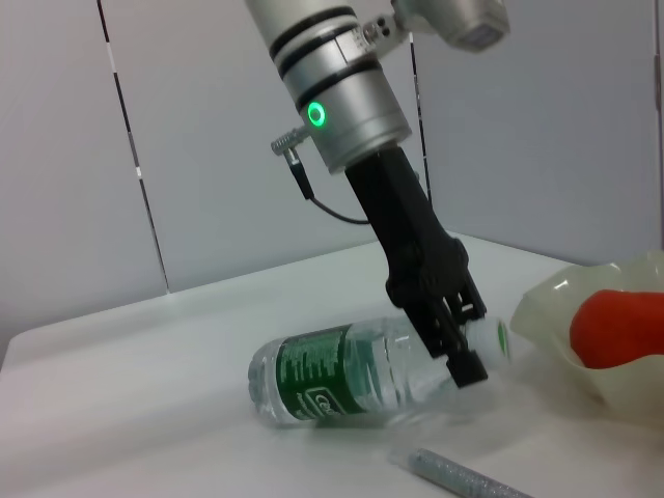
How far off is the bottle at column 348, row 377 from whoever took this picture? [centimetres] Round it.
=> The depth is 40cm.
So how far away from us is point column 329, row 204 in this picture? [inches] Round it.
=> About 36in.
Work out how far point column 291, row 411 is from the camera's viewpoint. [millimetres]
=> 423mm.
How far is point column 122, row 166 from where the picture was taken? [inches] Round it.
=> Looks like 32in.
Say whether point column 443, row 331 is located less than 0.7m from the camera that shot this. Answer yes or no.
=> yes
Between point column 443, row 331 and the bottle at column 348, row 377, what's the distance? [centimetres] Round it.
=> approx 8cm
